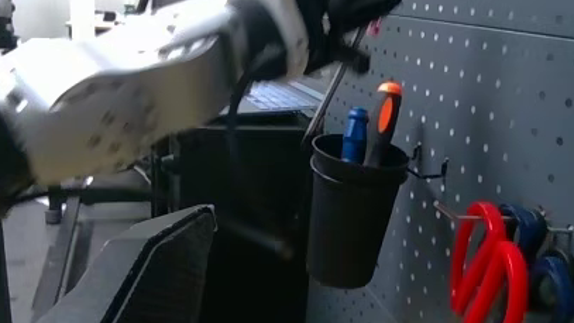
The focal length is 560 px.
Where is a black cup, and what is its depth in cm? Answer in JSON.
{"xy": [354, 195], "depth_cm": 47.6}
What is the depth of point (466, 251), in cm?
38.8
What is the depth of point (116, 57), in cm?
27.3
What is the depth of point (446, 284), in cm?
46.1
